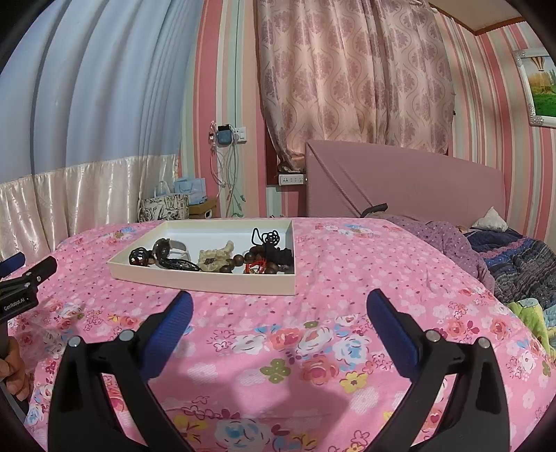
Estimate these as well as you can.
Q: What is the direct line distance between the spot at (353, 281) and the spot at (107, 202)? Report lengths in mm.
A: 871 mm.
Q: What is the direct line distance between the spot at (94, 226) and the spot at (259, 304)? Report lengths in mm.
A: 751 mm.
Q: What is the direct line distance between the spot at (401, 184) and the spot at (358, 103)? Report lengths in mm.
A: 563 mm.
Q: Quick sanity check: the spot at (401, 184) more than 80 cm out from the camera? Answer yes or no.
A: Yes.
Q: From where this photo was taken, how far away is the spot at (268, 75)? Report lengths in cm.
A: 96.7 cm.
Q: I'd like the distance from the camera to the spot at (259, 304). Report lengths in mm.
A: 265 mm.
